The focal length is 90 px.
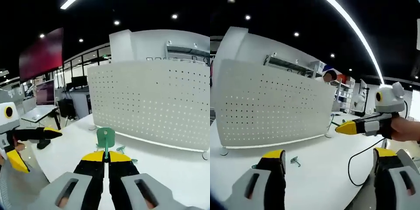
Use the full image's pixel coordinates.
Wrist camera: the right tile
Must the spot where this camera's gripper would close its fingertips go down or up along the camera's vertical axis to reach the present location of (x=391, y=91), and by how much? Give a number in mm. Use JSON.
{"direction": "up", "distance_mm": 86}

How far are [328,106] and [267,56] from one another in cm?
262.4

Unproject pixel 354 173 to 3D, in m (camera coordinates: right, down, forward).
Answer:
(0.155, 0.285, 0.278)

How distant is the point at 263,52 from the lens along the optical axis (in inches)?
82.22

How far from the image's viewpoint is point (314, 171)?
0.950ft

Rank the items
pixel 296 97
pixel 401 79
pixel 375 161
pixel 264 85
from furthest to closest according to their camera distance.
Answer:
1. pixel 401 79
2. pixel 296 97
3. pixel 264 85
4. pixel 375 161

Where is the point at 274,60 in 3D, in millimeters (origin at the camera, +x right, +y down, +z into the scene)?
(-1118, -1161, 2080)

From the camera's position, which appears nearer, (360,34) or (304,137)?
(304,137)

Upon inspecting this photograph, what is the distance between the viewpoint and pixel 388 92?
0.522ft

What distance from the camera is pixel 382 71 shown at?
11.414ft

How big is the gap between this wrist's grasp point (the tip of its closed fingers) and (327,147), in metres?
0.43

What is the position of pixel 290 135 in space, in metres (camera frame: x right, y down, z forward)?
(-0.138, 0.166, 0.482)

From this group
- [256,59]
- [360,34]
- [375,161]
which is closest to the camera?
[375,161]

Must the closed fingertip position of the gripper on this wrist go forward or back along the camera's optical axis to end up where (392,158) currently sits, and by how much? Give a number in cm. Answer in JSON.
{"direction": "back", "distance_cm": 6.4}

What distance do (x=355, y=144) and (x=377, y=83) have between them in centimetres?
573.9

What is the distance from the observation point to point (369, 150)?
18.39 inches

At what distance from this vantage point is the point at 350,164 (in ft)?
1.13

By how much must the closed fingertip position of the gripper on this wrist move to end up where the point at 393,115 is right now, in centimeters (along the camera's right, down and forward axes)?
(16.6, -3.0, 3.2)

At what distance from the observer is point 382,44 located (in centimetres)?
181.7

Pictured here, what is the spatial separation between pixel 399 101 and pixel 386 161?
163 mm

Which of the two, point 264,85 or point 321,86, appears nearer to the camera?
point 264,85

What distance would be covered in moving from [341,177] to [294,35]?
130.62 inches

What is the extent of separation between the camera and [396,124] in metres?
0.15

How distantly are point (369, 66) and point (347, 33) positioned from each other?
240.6cm

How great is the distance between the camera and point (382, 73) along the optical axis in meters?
3.63

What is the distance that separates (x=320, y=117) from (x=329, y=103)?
0.388ft

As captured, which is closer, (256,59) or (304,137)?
(304,137)
